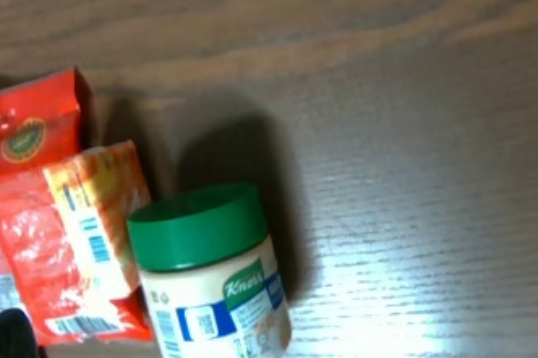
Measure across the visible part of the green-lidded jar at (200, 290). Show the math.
True span ~ 6.0 cm
Opposite edges: (149, 304), (276, 270)
Span in the image = sqrt((276 - 149)**2 + (304 - 270)**2) = 131 px
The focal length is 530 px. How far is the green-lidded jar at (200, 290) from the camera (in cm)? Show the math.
Depth = focal length * true span / span in the image = 530 * 6.0 / 131 = 24.3 cm
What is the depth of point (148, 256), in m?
0.238
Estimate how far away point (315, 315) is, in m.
0.292
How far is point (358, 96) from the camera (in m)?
0.261
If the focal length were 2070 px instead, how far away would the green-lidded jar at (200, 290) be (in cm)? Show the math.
Depth = focal length * true span / span in the image = 2070 * 6.0 / 131 = 94.8 cm
